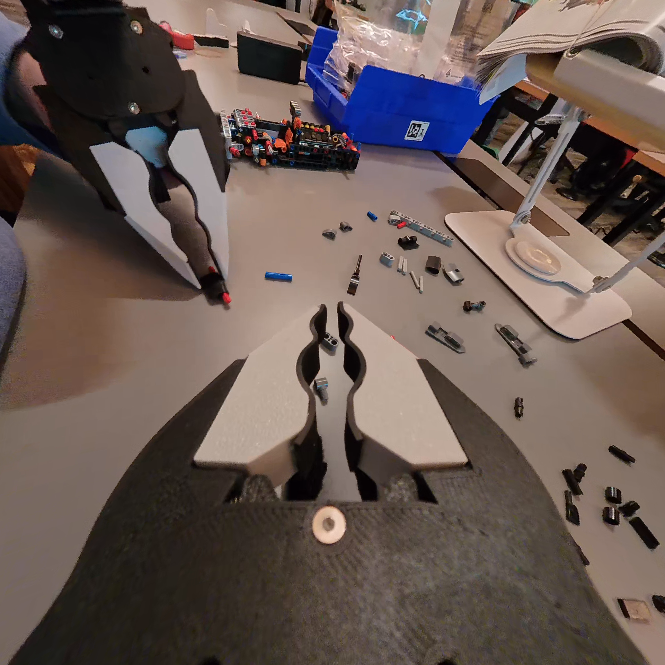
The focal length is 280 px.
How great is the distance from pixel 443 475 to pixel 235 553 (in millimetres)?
43

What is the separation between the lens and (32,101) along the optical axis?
0.640 feet

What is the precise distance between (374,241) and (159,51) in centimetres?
22.7

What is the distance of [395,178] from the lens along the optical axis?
1.437 ft

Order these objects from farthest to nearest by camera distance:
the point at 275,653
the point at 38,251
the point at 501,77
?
the point at 501,77 > the point at 38,251 > the point at 275,653

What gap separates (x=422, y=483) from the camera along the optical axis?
0.061 meters

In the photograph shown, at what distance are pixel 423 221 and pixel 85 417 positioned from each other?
394 millimetres

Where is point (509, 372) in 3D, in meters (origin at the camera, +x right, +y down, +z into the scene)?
(0.157, 0.036, 0.248)

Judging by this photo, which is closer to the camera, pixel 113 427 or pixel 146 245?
pixel 113 427

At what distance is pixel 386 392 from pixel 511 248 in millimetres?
385

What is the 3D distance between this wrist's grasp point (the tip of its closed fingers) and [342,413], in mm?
80

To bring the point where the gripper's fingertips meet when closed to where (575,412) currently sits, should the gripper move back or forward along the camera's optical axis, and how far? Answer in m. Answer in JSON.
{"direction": "forward", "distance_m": 0.084}

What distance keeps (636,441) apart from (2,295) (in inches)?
18.49

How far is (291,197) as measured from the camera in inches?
13.34

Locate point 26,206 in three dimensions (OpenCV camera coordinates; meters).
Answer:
(-0.260, -0.107, 0.237)

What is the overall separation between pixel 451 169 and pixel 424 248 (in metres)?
0.288

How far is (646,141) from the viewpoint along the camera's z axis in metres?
0.238

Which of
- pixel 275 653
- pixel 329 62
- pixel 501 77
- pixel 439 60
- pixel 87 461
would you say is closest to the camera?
pixel 275 653

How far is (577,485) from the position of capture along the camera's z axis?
7.52 inches

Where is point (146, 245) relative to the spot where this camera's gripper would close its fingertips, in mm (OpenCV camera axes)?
(-161, -60, 89)

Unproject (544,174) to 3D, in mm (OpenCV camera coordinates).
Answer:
(264, -197, 347)

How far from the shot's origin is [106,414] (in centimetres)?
15.9

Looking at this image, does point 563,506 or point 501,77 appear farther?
point 501,77

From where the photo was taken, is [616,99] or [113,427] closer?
[113,427]

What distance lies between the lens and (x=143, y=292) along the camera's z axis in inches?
8.38

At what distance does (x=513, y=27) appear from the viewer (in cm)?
34.3

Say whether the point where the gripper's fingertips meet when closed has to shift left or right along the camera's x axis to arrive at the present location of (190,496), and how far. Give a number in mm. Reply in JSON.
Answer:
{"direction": "left", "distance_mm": 30}
